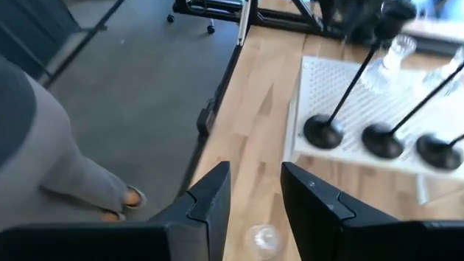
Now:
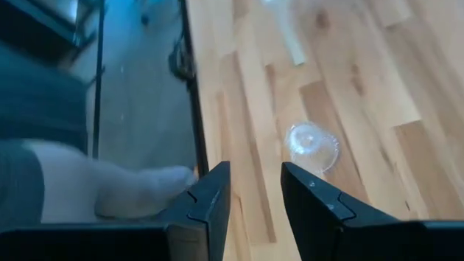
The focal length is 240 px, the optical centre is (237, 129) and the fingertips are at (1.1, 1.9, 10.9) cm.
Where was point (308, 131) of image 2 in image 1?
[269, 231]
